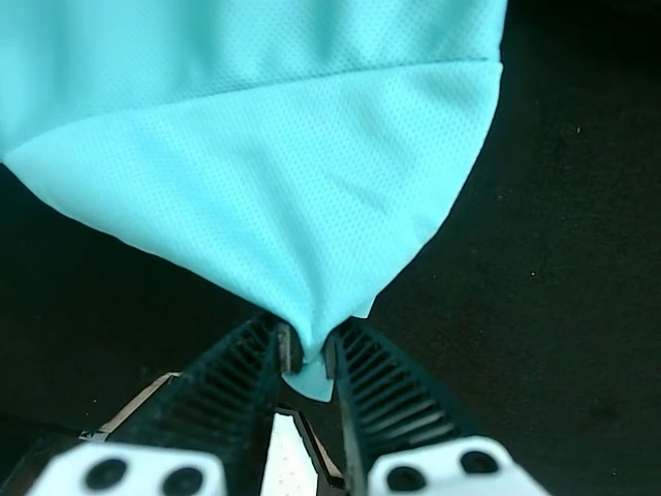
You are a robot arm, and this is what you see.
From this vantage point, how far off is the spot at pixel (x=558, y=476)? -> 26.1 cm
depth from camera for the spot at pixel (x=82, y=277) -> 22.2 cm
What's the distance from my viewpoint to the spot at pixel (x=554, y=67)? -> 17.7 cm
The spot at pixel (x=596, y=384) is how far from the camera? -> 23.5 cm
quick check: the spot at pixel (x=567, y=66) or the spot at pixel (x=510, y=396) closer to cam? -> the spot at pixel (x=567, y=66)
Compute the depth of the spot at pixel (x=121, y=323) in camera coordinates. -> 23.2 cm
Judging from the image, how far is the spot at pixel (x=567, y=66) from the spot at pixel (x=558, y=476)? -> 21.7 cm
